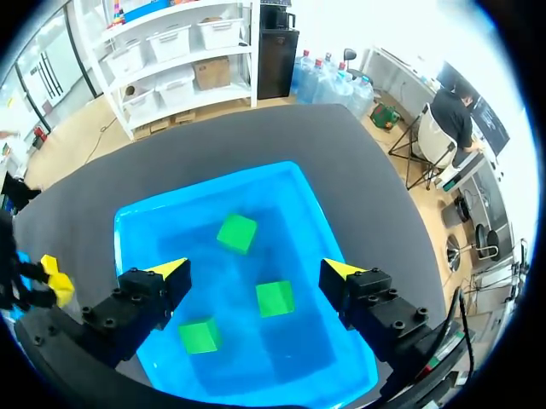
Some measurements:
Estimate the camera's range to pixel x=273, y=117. 28.6 cm.
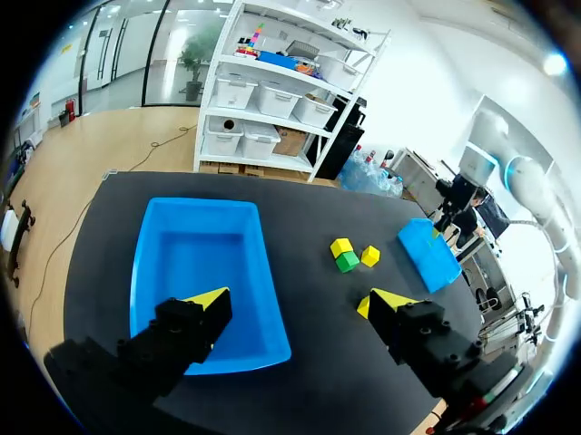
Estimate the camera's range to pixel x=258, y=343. 22.0 cm.
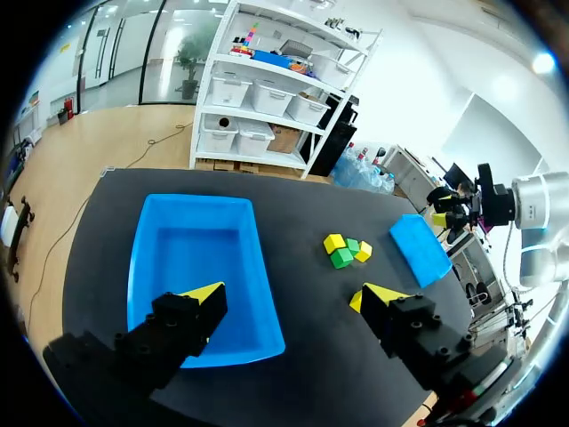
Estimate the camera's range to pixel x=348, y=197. 57.6 cm.
